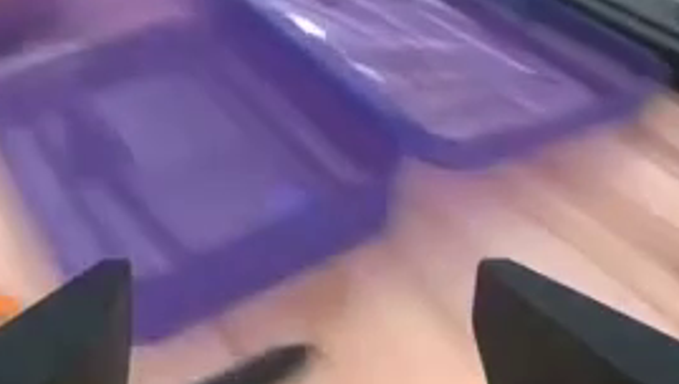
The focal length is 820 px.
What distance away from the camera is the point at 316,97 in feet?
1.197

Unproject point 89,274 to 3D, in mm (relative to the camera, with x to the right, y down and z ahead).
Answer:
(-30, 10, 97)

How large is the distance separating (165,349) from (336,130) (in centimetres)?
12.5

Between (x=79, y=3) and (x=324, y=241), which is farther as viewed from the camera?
(x=79, y=3)

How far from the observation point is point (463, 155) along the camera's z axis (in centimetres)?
33.7

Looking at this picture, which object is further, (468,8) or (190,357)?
(468,8)

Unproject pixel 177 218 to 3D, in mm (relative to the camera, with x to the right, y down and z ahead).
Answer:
(-67, 11, 333)

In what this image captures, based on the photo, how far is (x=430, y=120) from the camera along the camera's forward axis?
0.384 m

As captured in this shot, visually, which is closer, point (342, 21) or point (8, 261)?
point (8, 261)

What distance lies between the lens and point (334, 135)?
359 millimetres

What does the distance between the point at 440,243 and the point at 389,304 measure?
37mm

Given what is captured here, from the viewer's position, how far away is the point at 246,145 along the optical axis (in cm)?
36.7

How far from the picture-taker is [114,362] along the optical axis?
0.298 feet

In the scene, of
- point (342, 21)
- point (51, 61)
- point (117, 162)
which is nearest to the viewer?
point (117, 162)

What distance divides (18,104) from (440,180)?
0.672 ft

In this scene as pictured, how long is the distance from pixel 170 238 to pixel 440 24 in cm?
20.3

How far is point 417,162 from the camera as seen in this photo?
1.189 feet

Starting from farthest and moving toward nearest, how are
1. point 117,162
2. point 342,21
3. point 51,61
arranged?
point 342,21 > point 51,61 > point 117,162

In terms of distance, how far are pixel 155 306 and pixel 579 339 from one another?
209 mm

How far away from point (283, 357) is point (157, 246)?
76mm

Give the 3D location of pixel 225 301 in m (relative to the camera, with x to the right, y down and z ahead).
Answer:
(-0.042, 0.040, 0.296)

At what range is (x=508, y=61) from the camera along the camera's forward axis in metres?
0.421

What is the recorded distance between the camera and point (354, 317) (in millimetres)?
302
